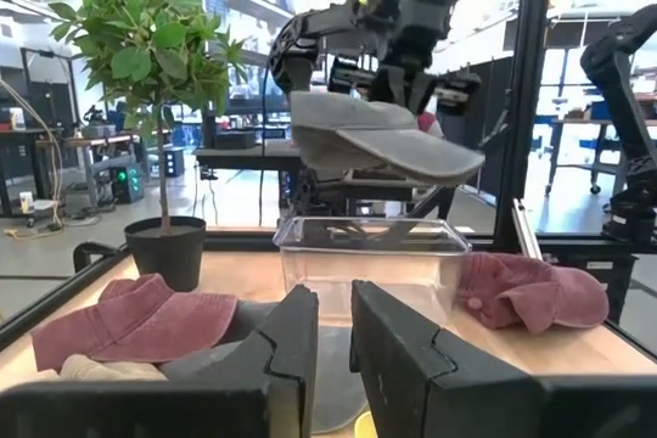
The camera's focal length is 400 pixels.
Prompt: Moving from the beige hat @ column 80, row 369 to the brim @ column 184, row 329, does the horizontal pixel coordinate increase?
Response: yes

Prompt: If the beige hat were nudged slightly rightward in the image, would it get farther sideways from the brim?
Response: no

